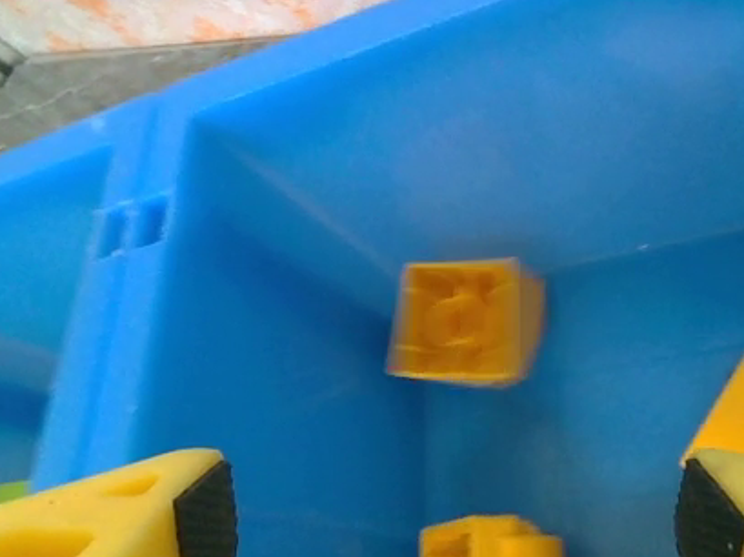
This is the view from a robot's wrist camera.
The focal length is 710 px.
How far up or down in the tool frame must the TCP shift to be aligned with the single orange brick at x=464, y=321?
down by 4.5 cm
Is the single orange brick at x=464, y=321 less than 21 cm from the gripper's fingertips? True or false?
true
